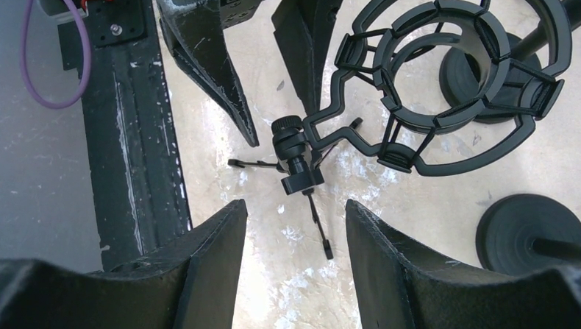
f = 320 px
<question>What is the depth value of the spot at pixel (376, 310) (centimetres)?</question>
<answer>9.6 centimetres</answer>
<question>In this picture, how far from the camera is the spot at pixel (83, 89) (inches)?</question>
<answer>14.3 inches</answer>
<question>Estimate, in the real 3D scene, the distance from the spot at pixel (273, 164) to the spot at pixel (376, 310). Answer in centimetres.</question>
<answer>29.1 centimetres</answer>
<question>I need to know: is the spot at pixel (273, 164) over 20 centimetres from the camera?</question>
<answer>yes</answer>
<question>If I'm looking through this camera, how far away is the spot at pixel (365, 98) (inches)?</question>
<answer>15.1 inches</answer>
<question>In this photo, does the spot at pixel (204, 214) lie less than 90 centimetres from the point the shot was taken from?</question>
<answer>yes</answer>
